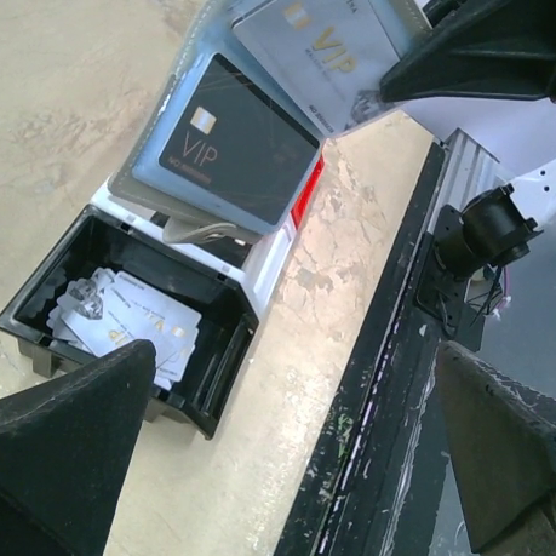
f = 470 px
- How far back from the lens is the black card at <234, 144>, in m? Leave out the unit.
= 0.221
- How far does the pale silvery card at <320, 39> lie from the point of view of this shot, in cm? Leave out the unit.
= 20.3
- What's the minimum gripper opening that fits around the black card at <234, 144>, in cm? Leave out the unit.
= 5.2
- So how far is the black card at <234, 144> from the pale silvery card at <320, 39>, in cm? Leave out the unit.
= 6.0
